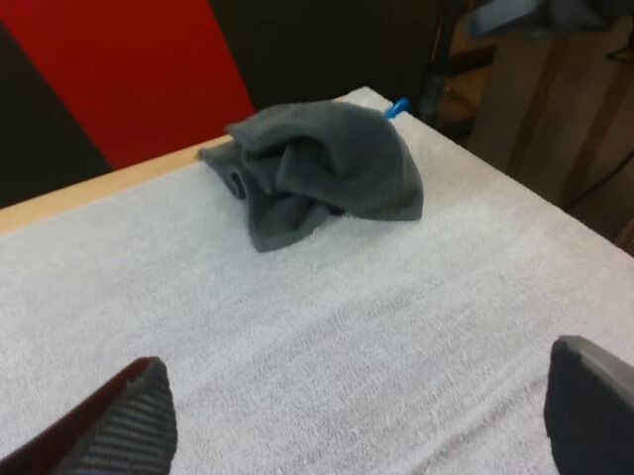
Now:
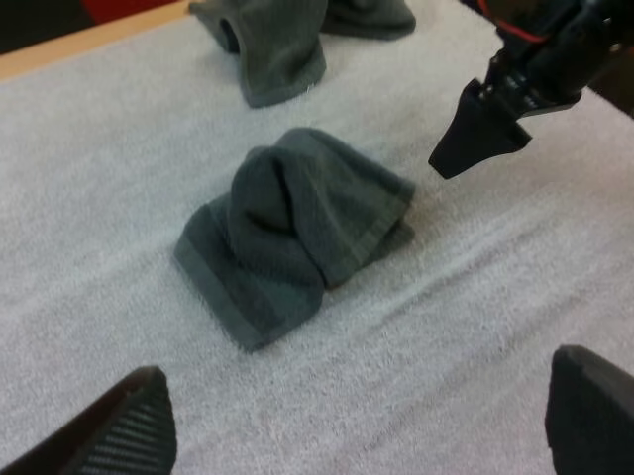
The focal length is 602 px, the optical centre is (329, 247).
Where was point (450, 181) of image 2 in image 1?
hidden
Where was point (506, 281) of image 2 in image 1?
[523, 433]
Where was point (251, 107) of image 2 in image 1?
[258, 251]
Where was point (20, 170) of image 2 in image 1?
[28, 325]
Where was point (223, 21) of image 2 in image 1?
[233, 173]
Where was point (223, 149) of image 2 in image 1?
[231, 296]
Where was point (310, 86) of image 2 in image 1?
[315, 229]
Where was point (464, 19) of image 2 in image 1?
[459, 160]
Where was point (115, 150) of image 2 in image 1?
[124, 301]
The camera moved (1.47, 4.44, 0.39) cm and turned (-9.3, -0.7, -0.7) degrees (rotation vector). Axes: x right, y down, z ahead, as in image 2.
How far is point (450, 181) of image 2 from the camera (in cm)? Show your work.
Same point in image 1: hidden, so can't triangulate
Estimated depth ~ 57.3 cm
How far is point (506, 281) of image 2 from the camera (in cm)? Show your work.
Same point in image 1: (523, 433)
Lens distortion: small
Without the rotation = (523, 433) rotated by (9.3, 0.7, 0.7) degrees = (522, 333)
Shift in y = 333 - 281 = 52 px
Pixels from centre = 333 - 247 = 86 px
Depth = (focal length * move down - pixels from centre * move ahead) / shift = (602 * 4.44 - 86 * 0.39) / 52 = (2672.88 - 33.54) / 52 = 2639.34 / 52 = 50.8 cm
